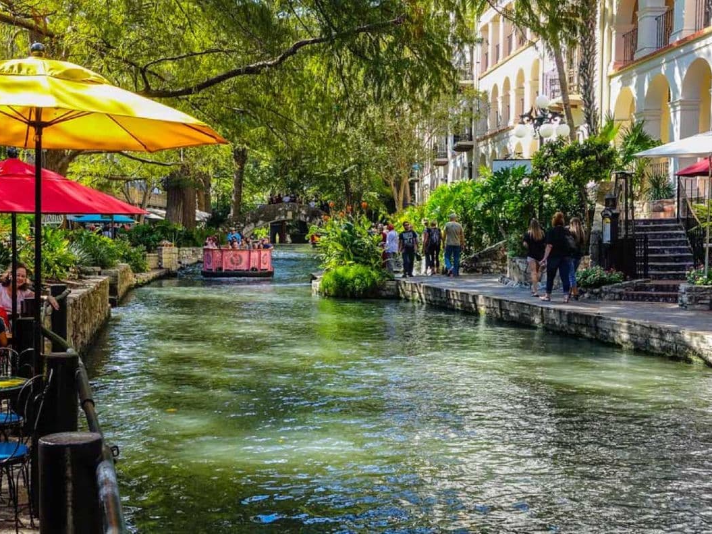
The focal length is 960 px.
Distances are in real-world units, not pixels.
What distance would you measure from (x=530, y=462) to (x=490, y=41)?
137 ft

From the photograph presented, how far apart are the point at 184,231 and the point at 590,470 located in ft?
114

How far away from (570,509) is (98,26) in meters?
11.5

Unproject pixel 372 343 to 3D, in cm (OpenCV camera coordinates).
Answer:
(26, 116, 1460)

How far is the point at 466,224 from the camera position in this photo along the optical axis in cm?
2760

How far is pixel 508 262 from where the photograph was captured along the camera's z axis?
2320 cm

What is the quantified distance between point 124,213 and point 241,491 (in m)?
3.92

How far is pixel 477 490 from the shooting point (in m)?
6.69

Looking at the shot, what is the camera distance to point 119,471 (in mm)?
7010

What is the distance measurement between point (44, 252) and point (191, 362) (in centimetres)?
452

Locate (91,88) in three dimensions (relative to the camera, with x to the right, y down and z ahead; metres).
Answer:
(-1.50, -1.01, 5.42)

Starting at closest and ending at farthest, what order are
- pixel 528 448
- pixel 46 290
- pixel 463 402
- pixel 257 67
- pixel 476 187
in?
1. pixel 528 448
2. pixel 463 402
3. pixel 46 290
4. pixel 257 67
5. pixel 476 187

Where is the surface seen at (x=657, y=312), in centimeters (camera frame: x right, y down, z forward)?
(480, 72, 1538)

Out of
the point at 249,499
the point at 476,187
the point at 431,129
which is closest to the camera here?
the point at 249,499

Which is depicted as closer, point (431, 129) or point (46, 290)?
point (46, 290)

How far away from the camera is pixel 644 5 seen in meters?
27.3

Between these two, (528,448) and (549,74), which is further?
(549,74)

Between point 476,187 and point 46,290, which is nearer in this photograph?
point 46,290

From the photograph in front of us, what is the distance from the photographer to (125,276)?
2431cm

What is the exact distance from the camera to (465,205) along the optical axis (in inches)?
1075

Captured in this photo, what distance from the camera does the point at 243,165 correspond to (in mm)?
48053

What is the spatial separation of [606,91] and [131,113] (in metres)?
27.6

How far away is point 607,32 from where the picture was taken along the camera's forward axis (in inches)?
1209
